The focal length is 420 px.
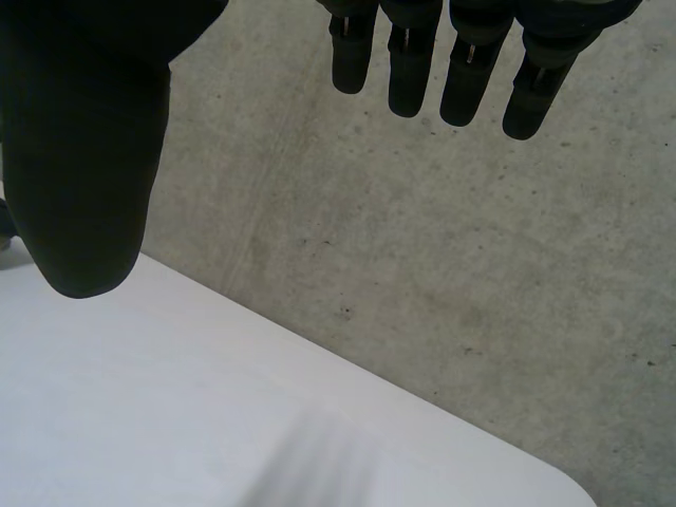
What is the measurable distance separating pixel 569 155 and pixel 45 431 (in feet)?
2.251

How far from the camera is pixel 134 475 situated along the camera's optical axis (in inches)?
12.94

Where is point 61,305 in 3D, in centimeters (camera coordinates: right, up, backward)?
(-33.5, -6.9, -50.8)

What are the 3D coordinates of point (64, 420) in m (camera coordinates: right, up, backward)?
(-0.229, -0.145, -0.350)

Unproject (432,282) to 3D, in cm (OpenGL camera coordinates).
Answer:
(15.5, -5.1, -65.7)

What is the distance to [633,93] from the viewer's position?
0.563 m

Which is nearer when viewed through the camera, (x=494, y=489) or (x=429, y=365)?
(x=494, y=489)

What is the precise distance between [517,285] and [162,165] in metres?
0.634

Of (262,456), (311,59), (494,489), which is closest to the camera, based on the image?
(262,456)

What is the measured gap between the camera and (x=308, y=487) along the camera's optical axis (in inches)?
15.41

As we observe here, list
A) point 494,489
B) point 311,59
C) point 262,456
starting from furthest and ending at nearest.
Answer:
point 311,59
point 494,489
point 262,456

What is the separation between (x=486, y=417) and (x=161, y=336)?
0.507 metres

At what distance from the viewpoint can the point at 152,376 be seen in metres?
0.450

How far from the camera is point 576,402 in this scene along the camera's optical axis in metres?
0.625

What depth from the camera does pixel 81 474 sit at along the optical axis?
12.28 inches

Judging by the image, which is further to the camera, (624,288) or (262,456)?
(624,288)

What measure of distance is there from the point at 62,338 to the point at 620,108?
0.760m

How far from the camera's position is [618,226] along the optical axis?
585mm

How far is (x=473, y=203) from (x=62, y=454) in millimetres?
571

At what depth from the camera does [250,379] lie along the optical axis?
0.524 m

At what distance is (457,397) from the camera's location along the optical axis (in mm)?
668

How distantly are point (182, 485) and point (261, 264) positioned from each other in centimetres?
42.1
